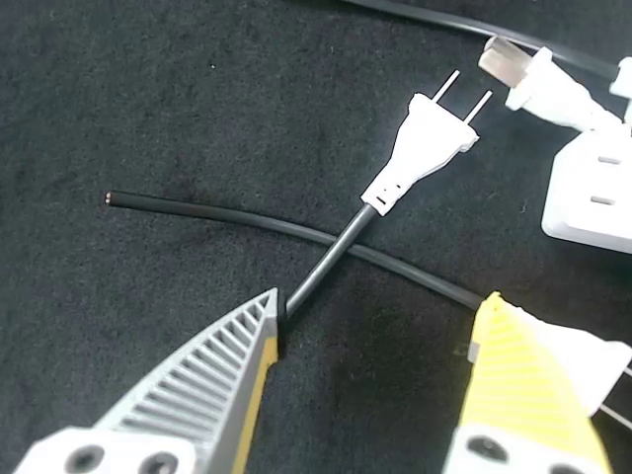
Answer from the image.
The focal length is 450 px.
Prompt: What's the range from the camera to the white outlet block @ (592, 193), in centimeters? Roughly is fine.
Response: 12 cm

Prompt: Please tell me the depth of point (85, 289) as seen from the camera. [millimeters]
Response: 161 mm

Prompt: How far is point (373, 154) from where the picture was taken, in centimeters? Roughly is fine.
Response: 15 cm

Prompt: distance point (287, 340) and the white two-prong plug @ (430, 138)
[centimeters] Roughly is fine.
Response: 8 cm

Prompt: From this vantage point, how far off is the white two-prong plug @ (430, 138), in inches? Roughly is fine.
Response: 6 in

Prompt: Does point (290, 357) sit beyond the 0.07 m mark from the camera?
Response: yes

